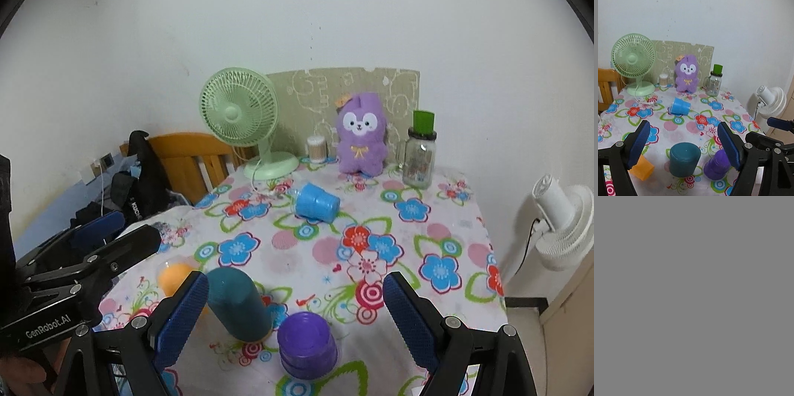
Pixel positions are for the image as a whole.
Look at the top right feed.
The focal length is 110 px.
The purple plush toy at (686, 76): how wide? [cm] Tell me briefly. Approximately 13.3 centimeters.
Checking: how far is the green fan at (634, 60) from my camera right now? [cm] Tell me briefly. Approximately 43.9 centimeters.
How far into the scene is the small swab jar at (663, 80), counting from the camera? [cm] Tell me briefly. Maybe 67.9 centimeters.
